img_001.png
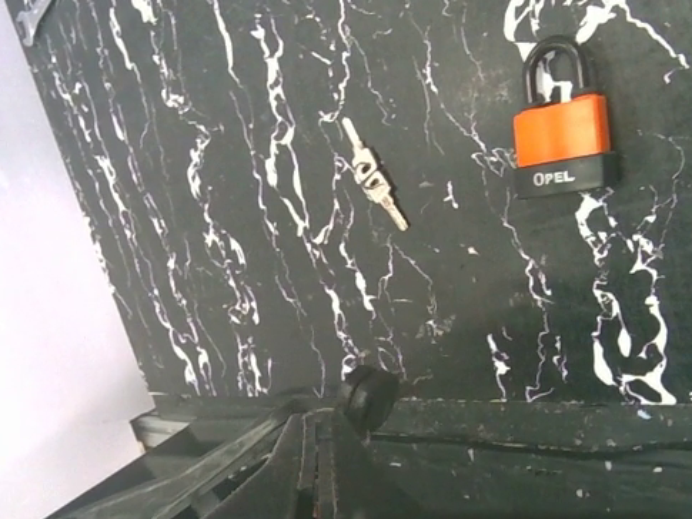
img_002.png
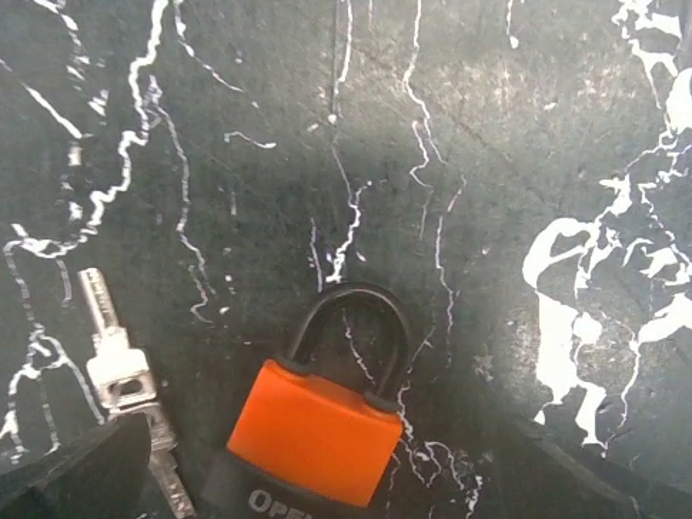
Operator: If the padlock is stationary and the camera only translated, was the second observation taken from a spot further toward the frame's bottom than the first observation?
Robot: No
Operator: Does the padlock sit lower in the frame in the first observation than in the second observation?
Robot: No
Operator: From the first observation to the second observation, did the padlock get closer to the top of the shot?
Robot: No
